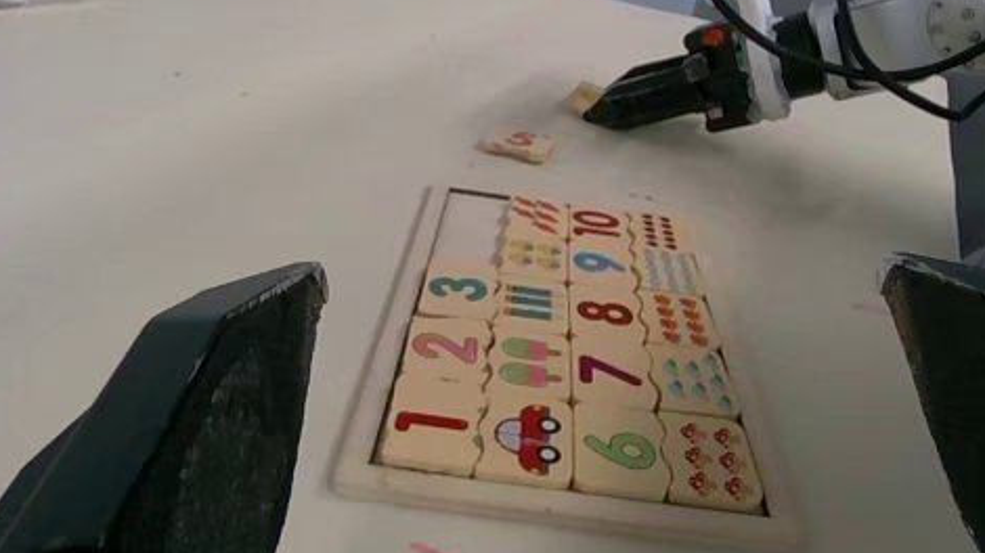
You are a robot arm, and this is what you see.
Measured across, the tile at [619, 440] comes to 2.6 cm.
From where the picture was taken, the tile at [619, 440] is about 24.8 cm away.
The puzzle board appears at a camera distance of 27.0 cm.
